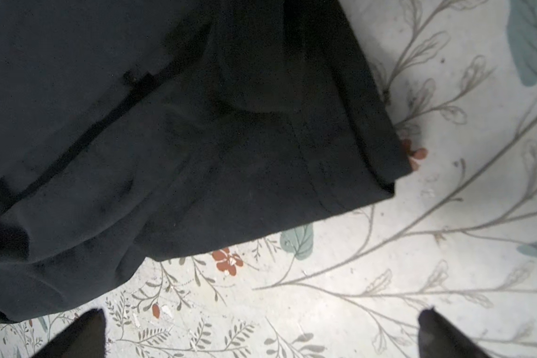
How long is a straight line from the fingertips to the black cloth at (x=136, y=107)? Measure in centimetres. Answer: Around 10.4 centimetres.
